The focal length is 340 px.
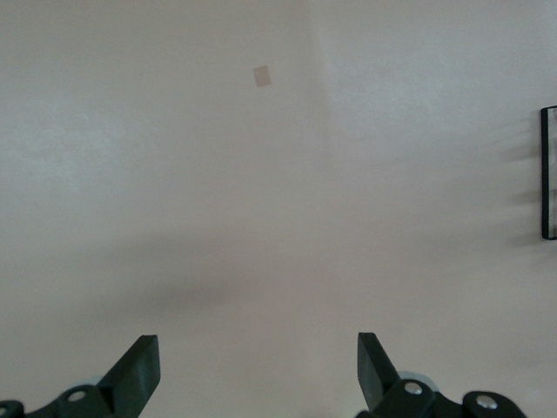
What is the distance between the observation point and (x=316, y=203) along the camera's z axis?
57.1 centimetres

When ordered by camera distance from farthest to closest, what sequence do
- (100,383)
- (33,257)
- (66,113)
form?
1. (33,257)
2. (66,113)
3. (100,383)

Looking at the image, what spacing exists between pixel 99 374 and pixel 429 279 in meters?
0.621

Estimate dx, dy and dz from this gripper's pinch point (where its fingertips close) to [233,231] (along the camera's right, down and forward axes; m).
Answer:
(-0.071, -0.031, 0.412)

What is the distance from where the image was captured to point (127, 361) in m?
0.125

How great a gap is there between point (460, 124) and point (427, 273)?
0.850ft

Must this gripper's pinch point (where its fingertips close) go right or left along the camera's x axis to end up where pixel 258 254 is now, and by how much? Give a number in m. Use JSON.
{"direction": "left", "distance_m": 0.028}

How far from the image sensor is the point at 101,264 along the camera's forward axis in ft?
1.909

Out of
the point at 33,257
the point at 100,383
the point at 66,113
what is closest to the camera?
the point at 100,383

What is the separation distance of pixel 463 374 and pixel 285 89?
1.993 ft

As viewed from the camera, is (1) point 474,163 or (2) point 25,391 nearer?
(1) point 474,163

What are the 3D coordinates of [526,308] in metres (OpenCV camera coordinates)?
(0.446, 0.174, 0.606)

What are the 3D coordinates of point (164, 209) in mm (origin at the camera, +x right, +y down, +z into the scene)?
(-198, -6, 569)

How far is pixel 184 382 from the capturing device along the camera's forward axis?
618 millimetres

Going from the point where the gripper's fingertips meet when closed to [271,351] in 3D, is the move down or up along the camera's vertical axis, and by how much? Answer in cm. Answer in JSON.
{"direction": "down", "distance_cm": 18.9}

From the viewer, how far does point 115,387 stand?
0.114 meters

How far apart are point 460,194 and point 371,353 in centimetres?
52.9

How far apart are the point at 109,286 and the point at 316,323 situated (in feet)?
1.219

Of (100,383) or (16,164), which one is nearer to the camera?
(100,383)

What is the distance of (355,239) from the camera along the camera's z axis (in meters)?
0.582

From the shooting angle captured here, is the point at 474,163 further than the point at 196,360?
No

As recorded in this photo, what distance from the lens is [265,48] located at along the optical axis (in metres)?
0.532

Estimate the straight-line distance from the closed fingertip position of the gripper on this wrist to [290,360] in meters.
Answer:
0.496

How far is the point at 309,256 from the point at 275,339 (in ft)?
0.542

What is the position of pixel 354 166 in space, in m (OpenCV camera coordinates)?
(0.122, -0.077, 0.563)

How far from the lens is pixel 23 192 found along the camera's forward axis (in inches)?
22.08

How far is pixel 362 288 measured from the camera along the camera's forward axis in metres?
0.596
